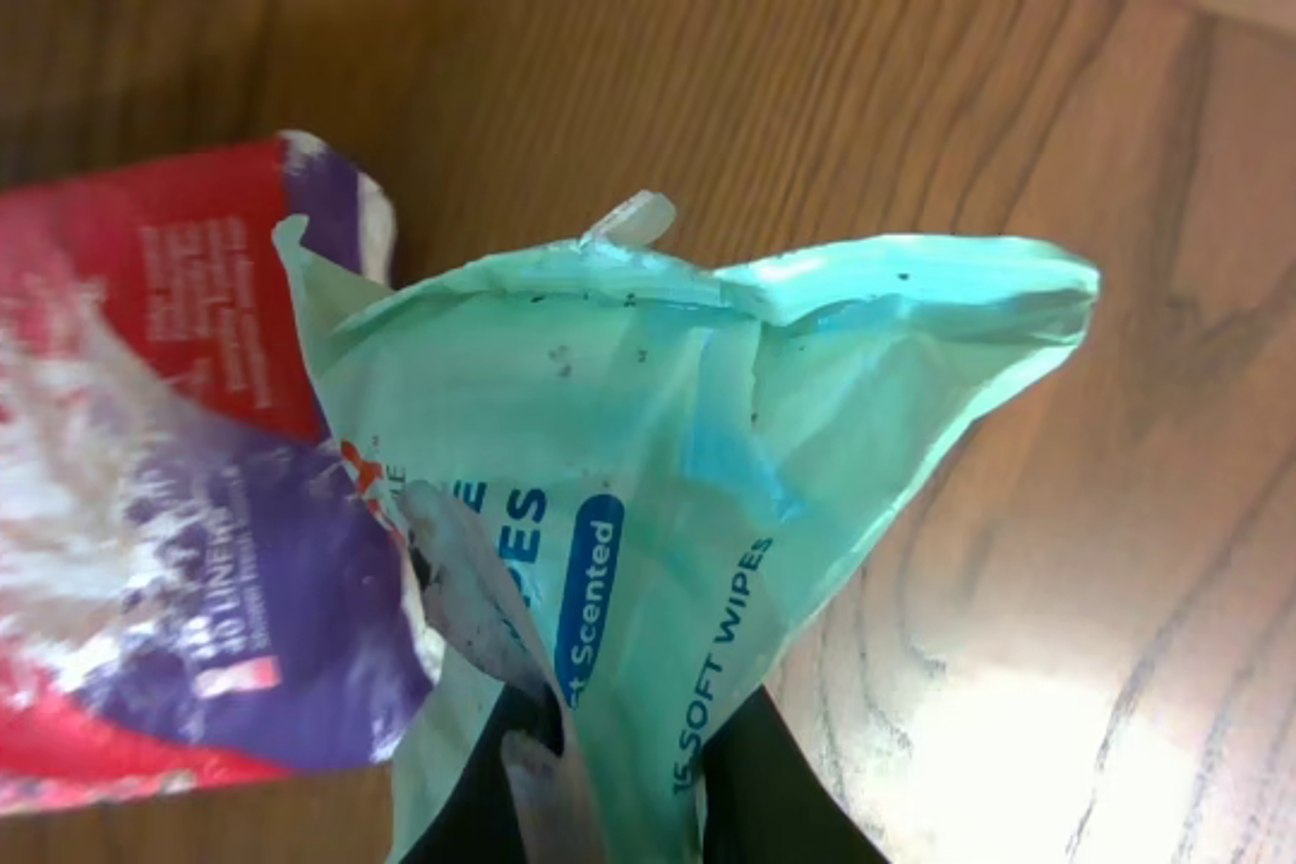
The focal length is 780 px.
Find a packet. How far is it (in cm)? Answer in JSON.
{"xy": [133, 637], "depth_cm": 15.2}
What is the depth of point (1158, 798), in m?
0.214
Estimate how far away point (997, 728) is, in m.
0.214
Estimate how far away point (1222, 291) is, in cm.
20.9
